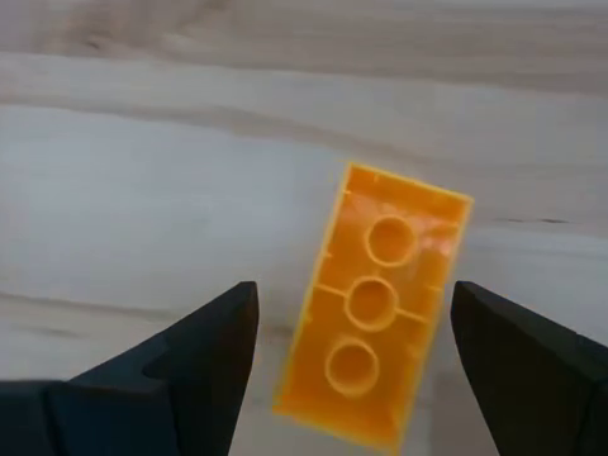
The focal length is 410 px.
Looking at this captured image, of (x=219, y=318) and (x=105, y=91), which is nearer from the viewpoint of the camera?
(x=219, y=318)

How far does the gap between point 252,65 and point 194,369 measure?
0.103m

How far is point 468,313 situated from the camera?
0.307 feet

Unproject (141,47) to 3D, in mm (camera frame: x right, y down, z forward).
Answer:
(-55, -61, 140)

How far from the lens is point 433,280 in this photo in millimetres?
102

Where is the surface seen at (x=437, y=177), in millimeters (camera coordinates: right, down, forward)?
(41, -15, 125)

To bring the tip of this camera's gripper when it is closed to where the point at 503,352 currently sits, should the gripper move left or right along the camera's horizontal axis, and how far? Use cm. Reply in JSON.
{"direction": "right", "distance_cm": 2.5}

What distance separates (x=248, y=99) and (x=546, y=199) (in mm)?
98

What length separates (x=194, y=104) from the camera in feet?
0.446

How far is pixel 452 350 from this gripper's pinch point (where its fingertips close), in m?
0.036

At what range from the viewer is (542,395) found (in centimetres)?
6.8

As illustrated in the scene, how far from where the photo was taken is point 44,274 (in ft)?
0.443

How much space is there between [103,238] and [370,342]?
0.300ft

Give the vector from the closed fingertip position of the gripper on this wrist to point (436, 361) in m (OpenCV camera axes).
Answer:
(0.025, 0.021, 0.011)

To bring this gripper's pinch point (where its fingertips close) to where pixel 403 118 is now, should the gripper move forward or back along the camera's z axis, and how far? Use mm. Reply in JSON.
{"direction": "forward", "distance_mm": 20}

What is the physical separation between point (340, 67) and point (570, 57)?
72 mm

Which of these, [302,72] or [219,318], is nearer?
[219,318]

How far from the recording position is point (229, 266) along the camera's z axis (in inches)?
5.08

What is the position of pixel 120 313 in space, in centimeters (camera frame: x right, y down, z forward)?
(-5.8, 2.7, 13.1)

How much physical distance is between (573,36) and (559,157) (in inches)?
1.56

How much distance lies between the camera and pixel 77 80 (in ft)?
0.462

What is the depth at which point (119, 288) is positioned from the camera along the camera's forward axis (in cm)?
13.2

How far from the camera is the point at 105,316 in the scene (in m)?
0.132

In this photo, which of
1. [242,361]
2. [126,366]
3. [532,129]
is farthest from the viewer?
[532,129]

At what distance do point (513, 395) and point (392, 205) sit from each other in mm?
50

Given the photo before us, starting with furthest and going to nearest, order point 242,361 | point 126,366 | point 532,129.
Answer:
point 532,129, point 242,361, point 126,366

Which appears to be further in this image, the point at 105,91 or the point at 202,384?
the point at 105,91
